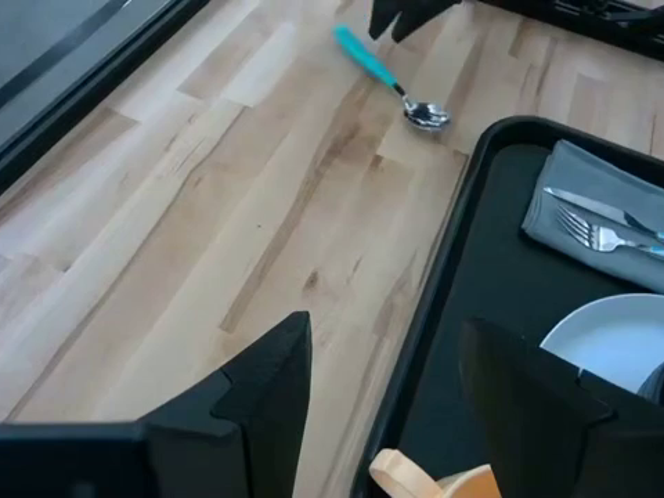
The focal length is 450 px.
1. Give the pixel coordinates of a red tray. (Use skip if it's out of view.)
skip
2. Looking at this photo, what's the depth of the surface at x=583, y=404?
Estimated at 62 millimeters.
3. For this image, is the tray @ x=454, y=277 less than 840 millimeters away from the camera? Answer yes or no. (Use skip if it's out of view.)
yes
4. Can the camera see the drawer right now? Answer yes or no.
no
